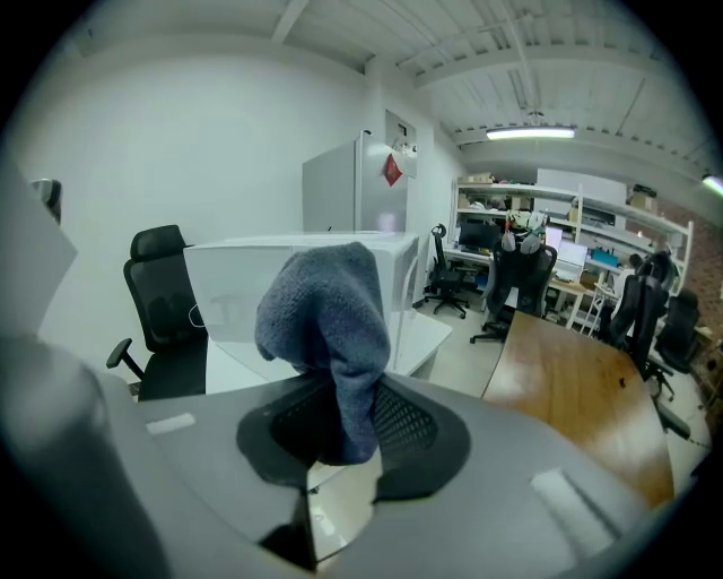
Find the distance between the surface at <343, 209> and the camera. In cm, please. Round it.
The depth is 86 cm.

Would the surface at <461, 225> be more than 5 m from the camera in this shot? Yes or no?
no

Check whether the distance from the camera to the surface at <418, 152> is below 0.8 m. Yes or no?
no

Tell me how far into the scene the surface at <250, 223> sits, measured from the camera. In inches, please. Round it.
Depth: 39 in.

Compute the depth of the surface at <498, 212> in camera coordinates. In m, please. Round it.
I'd say 2.08 m.

